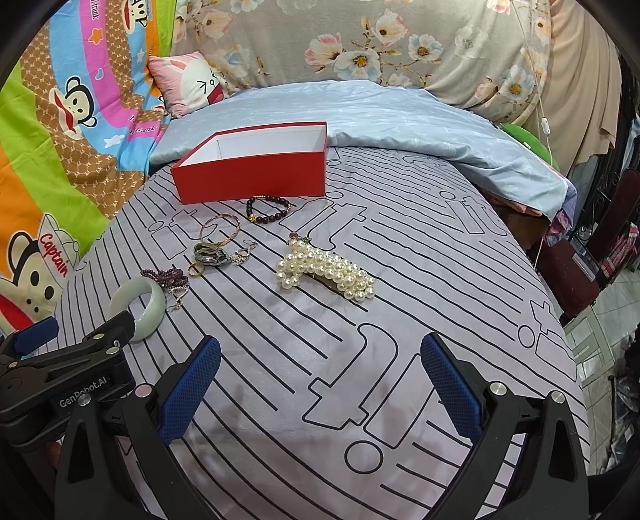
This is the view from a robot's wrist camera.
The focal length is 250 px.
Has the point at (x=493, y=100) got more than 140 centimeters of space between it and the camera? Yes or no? No.
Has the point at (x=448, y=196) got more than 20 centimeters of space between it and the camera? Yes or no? Yes.
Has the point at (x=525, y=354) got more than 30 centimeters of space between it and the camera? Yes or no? No.
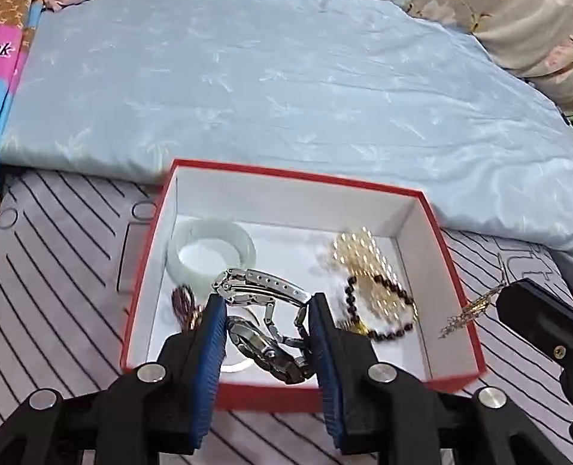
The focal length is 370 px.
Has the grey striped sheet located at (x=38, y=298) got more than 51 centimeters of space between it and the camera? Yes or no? No.
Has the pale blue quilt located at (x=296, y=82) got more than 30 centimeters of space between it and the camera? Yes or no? Yes.
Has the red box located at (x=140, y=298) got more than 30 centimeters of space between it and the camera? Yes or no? No.
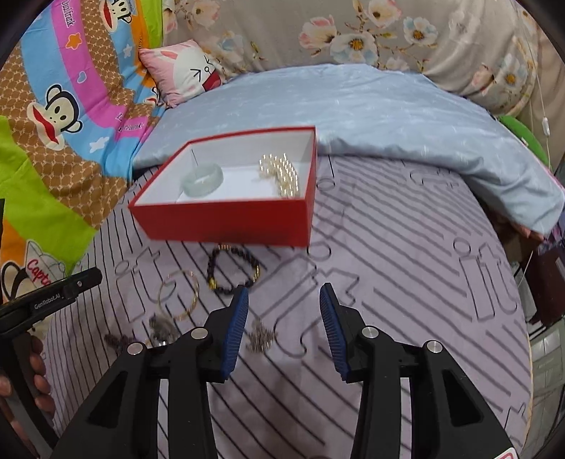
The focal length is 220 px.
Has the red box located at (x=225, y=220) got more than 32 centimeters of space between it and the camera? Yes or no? No.
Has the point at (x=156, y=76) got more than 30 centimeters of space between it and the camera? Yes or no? Yes.
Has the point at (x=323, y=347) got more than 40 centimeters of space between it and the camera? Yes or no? No.
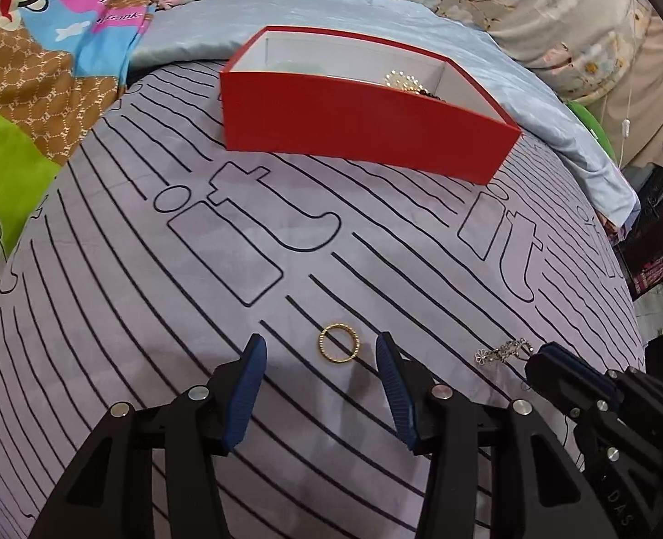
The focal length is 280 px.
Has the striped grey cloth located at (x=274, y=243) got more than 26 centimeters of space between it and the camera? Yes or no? No.
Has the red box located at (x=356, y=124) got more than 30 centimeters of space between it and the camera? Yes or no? No.
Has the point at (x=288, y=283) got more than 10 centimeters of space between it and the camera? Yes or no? Yes.
